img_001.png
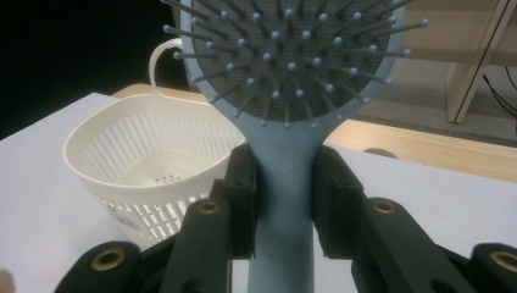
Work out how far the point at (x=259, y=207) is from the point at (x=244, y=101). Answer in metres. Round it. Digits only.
0.04
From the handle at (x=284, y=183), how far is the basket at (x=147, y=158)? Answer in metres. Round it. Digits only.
0.26
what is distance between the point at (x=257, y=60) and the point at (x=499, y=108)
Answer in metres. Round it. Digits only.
2.01
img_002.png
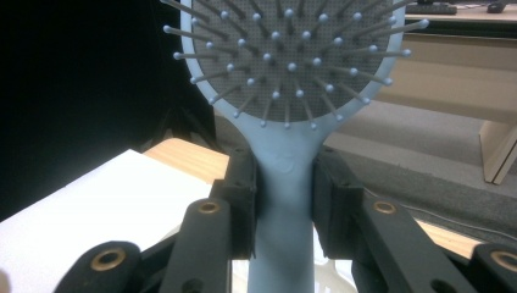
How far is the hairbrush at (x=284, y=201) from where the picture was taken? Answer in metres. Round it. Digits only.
0.09
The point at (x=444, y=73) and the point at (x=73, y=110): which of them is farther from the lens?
point at (x=444, y=73)
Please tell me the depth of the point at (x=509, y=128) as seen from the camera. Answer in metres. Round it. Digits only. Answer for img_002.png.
1.24
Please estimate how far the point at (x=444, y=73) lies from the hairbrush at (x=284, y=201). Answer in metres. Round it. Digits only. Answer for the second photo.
1.50
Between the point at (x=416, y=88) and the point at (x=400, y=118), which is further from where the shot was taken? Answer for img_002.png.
point at (x=400, y=118)
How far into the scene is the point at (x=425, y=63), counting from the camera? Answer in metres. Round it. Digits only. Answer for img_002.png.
1.27
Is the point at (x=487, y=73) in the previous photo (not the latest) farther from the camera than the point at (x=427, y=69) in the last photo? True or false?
true
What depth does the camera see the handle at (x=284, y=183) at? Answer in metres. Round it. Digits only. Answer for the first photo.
0.09
